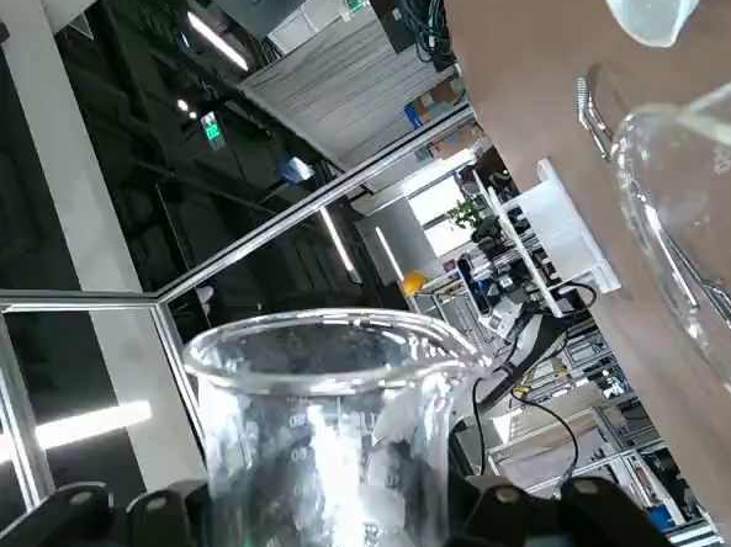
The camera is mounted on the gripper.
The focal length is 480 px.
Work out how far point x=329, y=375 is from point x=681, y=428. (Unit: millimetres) I'd say 906 millimetres.
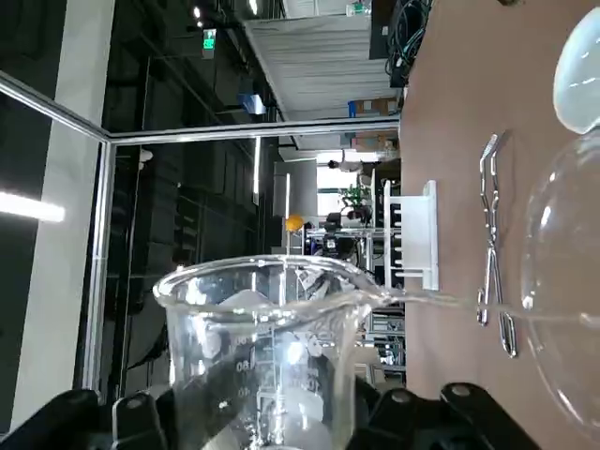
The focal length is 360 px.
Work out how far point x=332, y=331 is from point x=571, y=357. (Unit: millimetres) I'd say 262 millimetres.
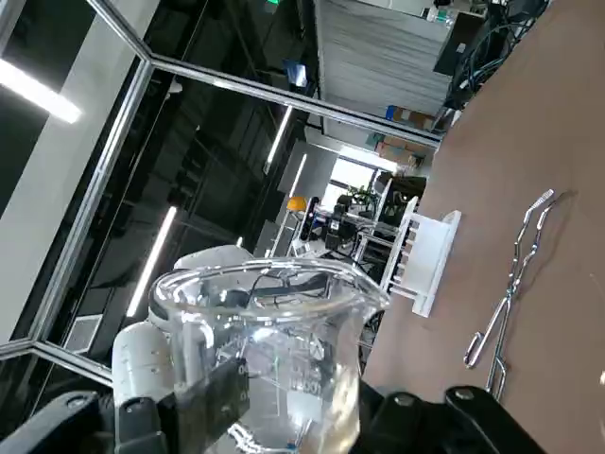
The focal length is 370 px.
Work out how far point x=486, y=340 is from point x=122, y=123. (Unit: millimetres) I'd say 1386 millimetres.
